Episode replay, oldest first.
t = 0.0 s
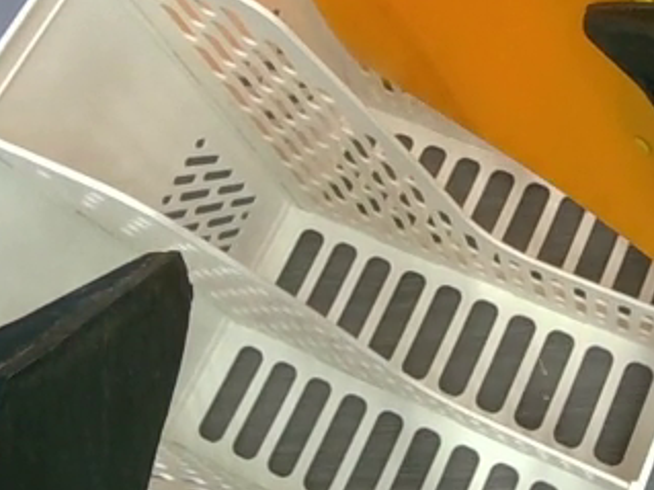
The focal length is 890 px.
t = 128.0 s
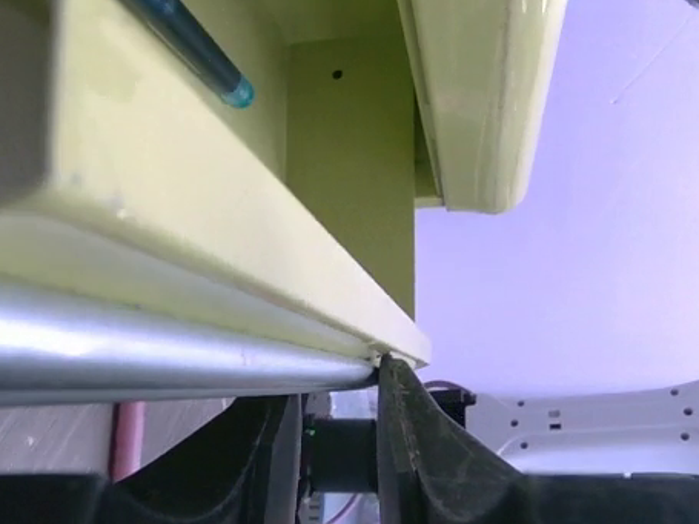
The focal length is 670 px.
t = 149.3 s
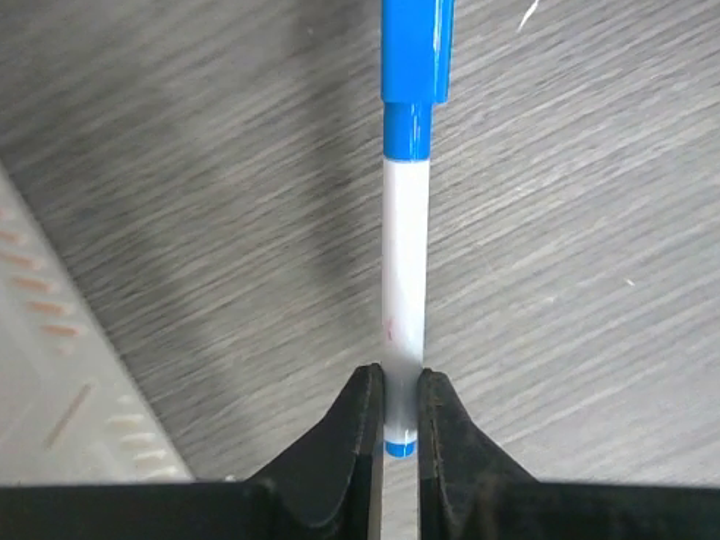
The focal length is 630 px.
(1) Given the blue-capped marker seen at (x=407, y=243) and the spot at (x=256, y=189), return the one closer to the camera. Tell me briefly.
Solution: Looks like the blue-capped marker seen at (x=407, y=243).
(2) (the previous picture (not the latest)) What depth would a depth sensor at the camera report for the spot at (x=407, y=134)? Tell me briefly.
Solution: About 26.6 cm.
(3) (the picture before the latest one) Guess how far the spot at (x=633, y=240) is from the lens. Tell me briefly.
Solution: Somewhere near 75.9 cm.
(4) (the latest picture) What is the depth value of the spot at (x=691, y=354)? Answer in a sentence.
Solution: It's about 17.5 cm away.
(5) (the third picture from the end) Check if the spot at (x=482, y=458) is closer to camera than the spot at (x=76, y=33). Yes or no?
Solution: no
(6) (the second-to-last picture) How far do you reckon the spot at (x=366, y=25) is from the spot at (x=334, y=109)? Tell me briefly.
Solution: Close to 3.6 cm.
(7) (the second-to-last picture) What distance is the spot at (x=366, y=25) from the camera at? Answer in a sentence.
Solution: It's about 27.1 cm away.
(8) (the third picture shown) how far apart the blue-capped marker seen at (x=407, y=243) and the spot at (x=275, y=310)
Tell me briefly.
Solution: Around 5.5 cm, point to point.
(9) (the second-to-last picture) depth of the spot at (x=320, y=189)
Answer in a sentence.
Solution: I'd say 26.6 cm.
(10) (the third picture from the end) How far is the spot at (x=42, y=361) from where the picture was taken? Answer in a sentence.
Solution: It's 10.5 cm away.
